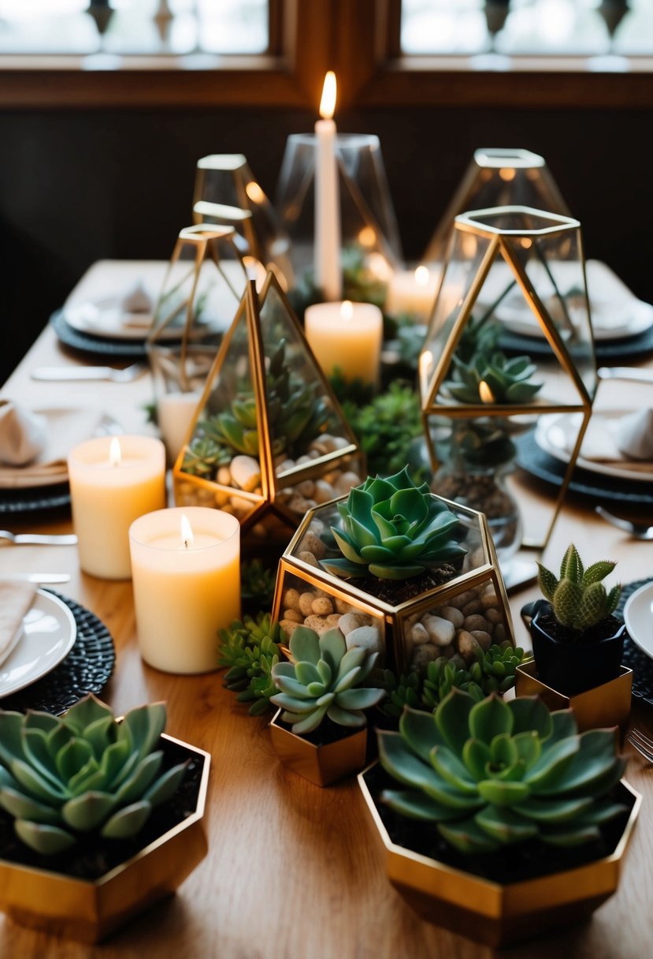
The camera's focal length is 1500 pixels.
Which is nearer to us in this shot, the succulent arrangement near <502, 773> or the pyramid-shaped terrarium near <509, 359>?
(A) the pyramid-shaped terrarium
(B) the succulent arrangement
B
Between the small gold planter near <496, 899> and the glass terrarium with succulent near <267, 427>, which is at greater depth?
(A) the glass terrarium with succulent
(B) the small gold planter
A
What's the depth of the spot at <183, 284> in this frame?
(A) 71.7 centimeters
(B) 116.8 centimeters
B
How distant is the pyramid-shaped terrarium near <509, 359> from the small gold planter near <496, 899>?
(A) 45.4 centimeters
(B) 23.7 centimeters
A
